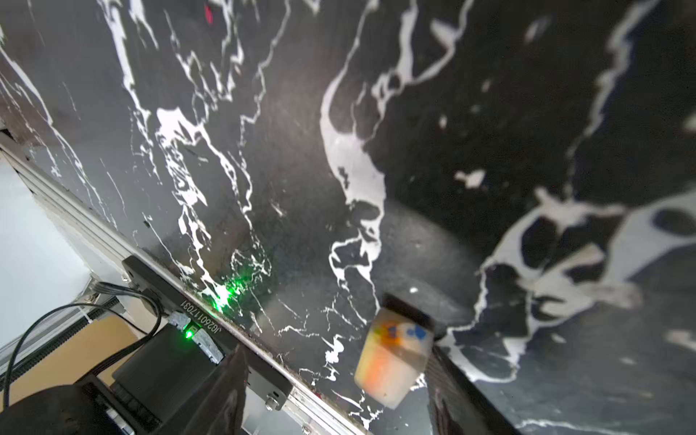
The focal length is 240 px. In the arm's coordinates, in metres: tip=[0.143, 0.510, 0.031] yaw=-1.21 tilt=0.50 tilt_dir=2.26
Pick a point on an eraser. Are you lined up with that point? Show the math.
Eraser: pixel (394, 358)
Spot straight below the gripper: (358, 321)
Error right in the image ≈ 0.018 m
Error up in the image ≈ 0.009 m (as if seen from straight overhead; perspective puts the point's pixel below the landing spot)
Image right, in the arm's axes = (cos(yaw), sin(yaw)) = (cos(-1.21), sin(-1.21)) = (0.353, -0.936)
Image up, in the arm's axes = (-sin(yaw), cos(yaw)) = (0.936, 0.353)
Move = error right · image right + error up · image up = 0.018 · (0.353, -0.936) + 0.009 · (0.936, 0.353) = (0.015, -0.014) m
Goal = tip + move = (0.143, 0.510) + (0.015, -0.014) = (0.158, 0.496) m
Length of the move = √(0.015² + (-0.014)²) = 0.021 m
Lined up (within 0.02 m)? 0.021 ≥ 0.02, so no
